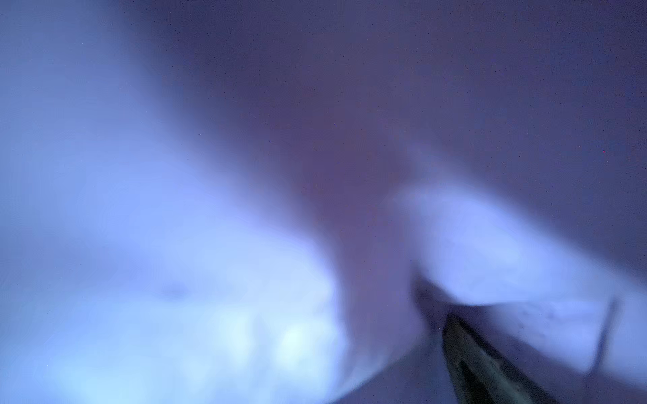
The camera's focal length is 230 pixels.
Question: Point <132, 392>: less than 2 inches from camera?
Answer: No.

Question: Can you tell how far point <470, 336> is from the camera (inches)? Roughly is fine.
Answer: 3 inches.

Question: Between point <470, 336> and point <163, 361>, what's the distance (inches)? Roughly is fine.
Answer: 4 inches.

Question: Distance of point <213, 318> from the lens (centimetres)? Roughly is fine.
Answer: 9 centimetres.

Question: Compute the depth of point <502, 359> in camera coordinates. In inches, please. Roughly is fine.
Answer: 3 inches.

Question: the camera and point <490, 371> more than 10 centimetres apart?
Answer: No.

